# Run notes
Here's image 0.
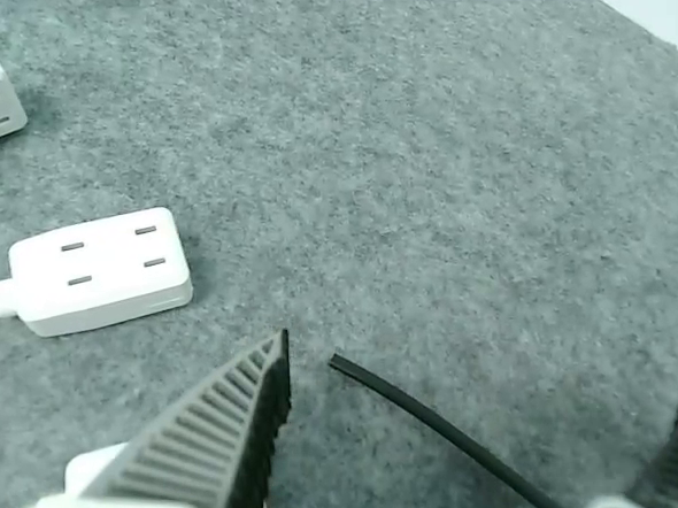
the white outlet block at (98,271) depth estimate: 0.159 metres
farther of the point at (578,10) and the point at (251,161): the point at (578,10)
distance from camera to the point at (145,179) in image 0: 0.202 metres
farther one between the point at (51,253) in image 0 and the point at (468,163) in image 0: the point at (468,163) in image 0
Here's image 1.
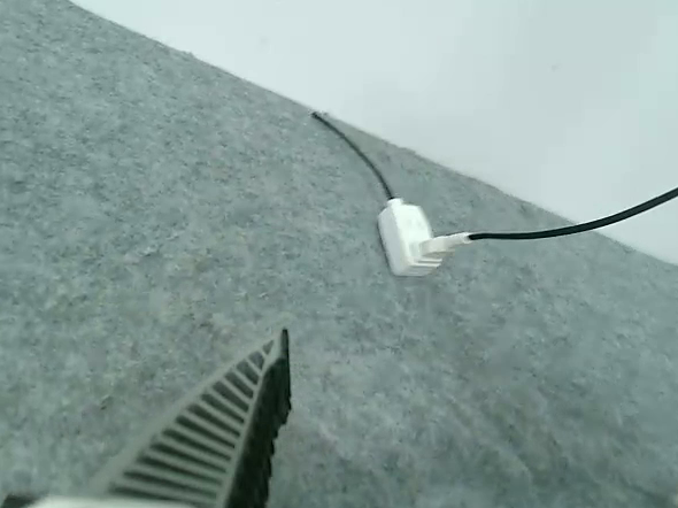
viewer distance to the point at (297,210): 0.348 metres
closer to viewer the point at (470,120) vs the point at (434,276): the point at (434,276)
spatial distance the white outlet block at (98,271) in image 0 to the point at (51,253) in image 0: 0.015 metres
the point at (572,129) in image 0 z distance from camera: 0.292 metres
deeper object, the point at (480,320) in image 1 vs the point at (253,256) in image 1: the point at (480,320) in image 1
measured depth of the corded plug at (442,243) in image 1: 0.339 metres
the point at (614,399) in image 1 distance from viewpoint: 0.382 metres
